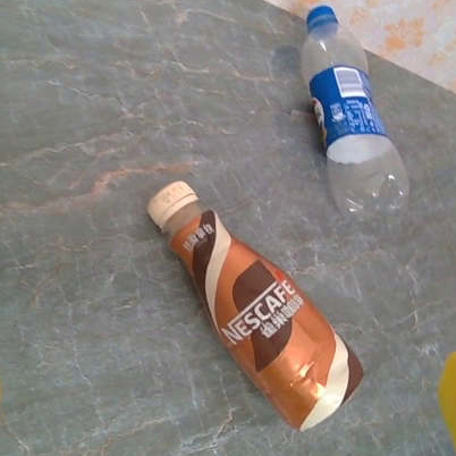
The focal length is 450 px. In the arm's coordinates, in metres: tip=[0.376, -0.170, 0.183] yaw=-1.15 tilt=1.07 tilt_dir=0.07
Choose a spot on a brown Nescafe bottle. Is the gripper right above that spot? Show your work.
Brown Nescafe bottle: at (271, 328)
Going straight down, the gripper lands at: (41, 423)
Offset right in the picture ≈ 0.105 m
Offset up in the picture ≈ 0.048 m
Picture right, in the arm's axes = (cos(yaw), sin(yaw)) = (cos(-1.15), sin(-1.15)) = (0.408, -0.913)
Picture up, in the arm's axes = (-sin(yaw), cos(yaw)) = (0.913, 0.408)
Move = offset right × picture right + offset up × picture up = 0.105 × (0.408, -0.913) + 0.048 × (0.913, 0.408) = (0.087, -0.076) m
New position = tip + move = (0.376, -0.170) + (0.087, -0.076) = (0.463, -0.246) m
Distance to move = √(0.087² + (-0.076)²) = 0.116 m
Lined up (within 0.02 m)? 0.116 ≥ 0.02, so no
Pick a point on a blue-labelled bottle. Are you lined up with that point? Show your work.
Blue-labelled bottle: at (368, 175)
Going straight down, the gripper lands at: (41, 423)
Offset right in the picture ≈ 0.220 m
Offset up in the picture ≈ 0.192 m
Picture right, in the arm's axes = (cos(yaw), sin(yaw)) = (cos(-1.15), sin(-1.15)) = (0.408, -0.913)
Picture up, in the arm's axes = (-sin(yaw), cos(yaw)) = (0.913, 0.408)
Move = offset right × picture right + offset up × picture up = 0.220 × (0.408, -0.913) + 0.192 × (0.913, 0.408) = (0.265, -0.123) m
New position = tip + move = (0.376, -0.170) + (0.265, -0.123) = (0.641, -0.293) m
Distance to move = √(0.265² + (-0.123)²) = 0.292 m
Lined up (within 0.02 m)? 0.292 ≥ 0.02, so no
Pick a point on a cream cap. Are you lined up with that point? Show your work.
Cream cap: at (178, 194)
Going straight down, the gripper lands at: (41, 423)
Offset right in the picture ≈ 0.053 m
Offset up in the picture ≈ 0.132 m
Picture right, in the arm's axes = (cos(yaw), sin(yaw)) = (cos(-1.15), sin(-1.15)) = (0.408, -0.913)
Picture up, in the arm's axes = (-sin(yaw), cos(yaw)) = (0.913, 0.408)
Move = offset right × picture right + offset up × picture up = 0.053 × (0.408, -0.913) + 0.132 × (0.913, 0.408) = (0.142, 0.005) m
New position = tip + move = (0.376, -0.170) + (0.142, 0.005) = (0.518, -0.165) m
Distance to move = √(0.142² + 0.005²) = 0.142 m
Lined up (within 0.02 m)? 0.142 ≥ 0.02, so no
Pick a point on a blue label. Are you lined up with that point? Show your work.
Blue label: at (345, 109)
Going straight down, the gripper lands at: (41, 423)
Offset right in the picture ≈ 0.202 m
Offset up in the picture ≈ 0.254 m
Picture right, in the arm's axes = (cos(yaw), sin(yaw)) = (cos(-1.15), sin(-1.15)) = (0.408, -0.913)
Picture up, in the arm's axes = (-sin(yaw), cos(yaw)) = (0.913, 0.408)
Move = offset right × picture right + offset up × picture up = 0.202 × (0.408, -0.913) + 0.254 × (0.913, 0.408) = (0.314, -0.081) m
New position = tip + move = (0.376, -0.170) + (0.314, -0.081) = (0.690, -0.251) m
Distance to move = √(0.314² + (-0.081)²) = 0.324 m
Lined up (within 0.02 m)? 0.324 ≥ 0.02, so no
